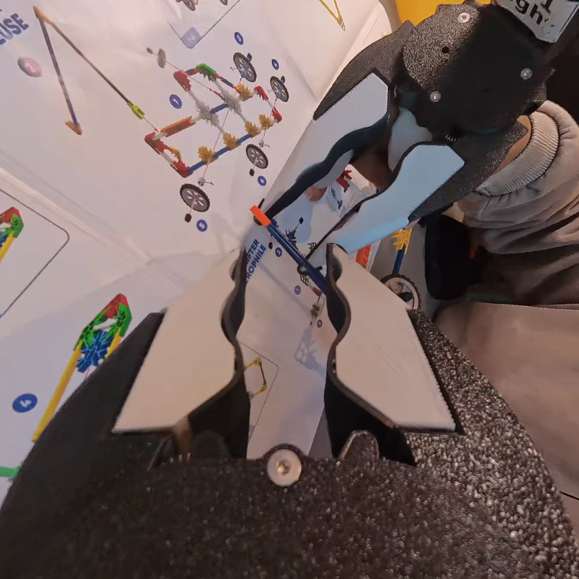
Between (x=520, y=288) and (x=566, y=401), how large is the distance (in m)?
0.162

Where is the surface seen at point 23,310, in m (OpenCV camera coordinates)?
(-0.101, 0.007, 0.113)

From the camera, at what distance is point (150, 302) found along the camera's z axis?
0.479 ft

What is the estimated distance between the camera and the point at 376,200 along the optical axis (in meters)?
0.155

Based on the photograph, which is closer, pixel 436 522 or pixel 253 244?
pixel 436 522

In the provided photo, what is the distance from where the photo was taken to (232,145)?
17.9cm

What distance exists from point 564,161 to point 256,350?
1.075 feet

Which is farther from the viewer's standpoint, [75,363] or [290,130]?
[290,130]

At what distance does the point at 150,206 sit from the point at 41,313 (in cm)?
6.5

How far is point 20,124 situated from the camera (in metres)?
0.110

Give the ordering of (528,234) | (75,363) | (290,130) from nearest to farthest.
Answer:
(75,363)
(290,130)
(528,234)

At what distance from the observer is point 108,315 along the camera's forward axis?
0.133 meters

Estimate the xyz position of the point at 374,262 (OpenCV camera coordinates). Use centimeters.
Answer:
(9.1, -3.0, 31.0)

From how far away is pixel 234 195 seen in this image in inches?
7.10

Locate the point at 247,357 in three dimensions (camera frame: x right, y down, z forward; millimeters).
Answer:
(-27, 43, 191)

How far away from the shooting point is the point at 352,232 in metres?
0.157

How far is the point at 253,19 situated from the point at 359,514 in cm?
25.7

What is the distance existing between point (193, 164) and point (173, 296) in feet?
0.241

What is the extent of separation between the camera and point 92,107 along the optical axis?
126mm

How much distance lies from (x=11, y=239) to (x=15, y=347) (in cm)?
4.0

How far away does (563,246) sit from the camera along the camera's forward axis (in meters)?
0.336

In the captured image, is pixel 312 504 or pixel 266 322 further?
pixel 266 322

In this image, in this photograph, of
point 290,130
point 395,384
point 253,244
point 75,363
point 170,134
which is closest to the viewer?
point 395,384
